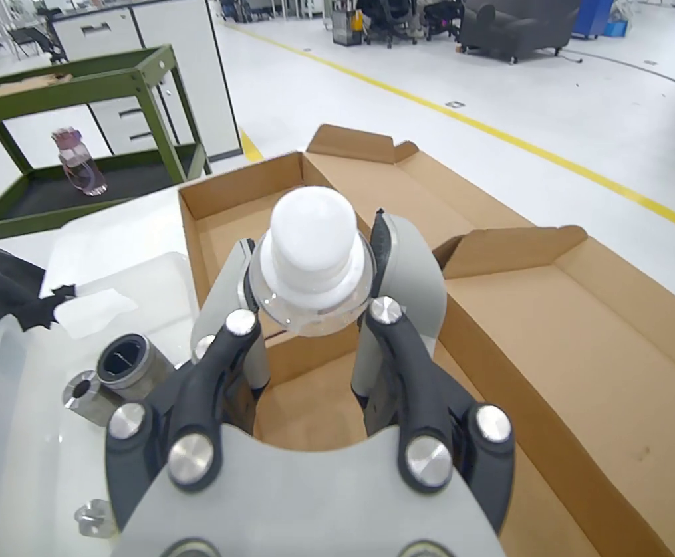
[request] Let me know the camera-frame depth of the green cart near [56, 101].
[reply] 0.623 m, roughly.
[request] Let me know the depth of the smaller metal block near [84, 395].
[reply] 0.306 m, roughly.
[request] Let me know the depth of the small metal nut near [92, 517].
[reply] 0.233 m, roughly.
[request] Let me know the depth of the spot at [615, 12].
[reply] 3.760 m, roughly.
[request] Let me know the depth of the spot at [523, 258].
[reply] 0.378 m, roughly.
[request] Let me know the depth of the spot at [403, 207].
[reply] 0.454 m, roughly.
